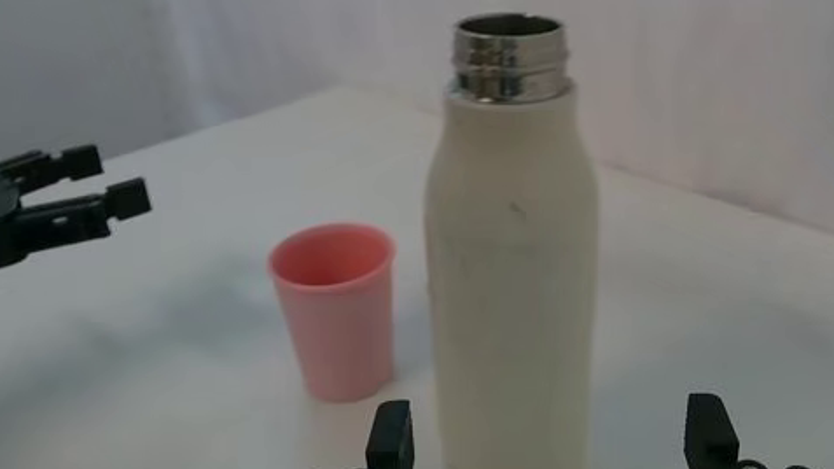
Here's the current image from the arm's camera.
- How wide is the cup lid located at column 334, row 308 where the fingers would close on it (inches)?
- 2.2 in.
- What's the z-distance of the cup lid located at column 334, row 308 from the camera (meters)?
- 0.349 m.
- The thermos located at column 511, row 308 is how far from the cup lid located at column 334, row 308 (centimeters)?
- 13.5 cm.
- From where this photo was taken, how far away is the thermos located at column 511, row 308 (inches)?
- 9.9 in.
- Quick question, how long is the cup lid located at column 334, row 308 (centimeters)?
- 9.9 cm.
